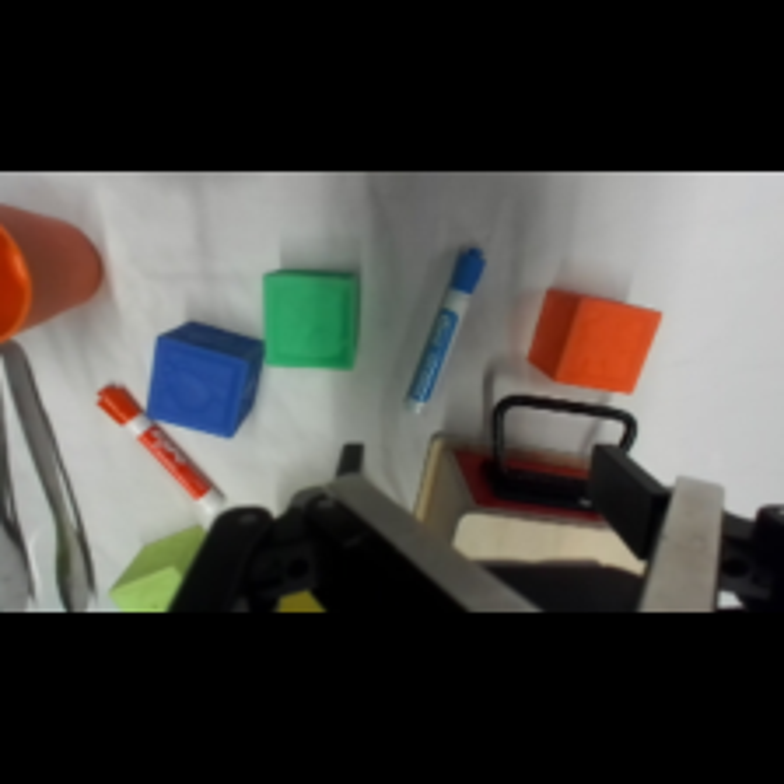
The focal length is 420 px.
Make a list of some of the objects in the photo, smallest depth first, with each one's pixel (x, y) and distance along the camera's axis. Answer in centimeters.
1. orange cup: [47, 267], 22.9 cm
2. lime green block: [313, 320], 25.5 cm
3. orange cube: [579, 341], 26.4 cm
4. blue cube: [204, 376], 26.5 cm
5. blue marker: [470, 267], 28.4 cm
6. red marker: [117, 404], 30.7 cm
7. lime green block: [152, 582], 31.0 cm
8. metal tongs: [75, 568], 35.6 cm

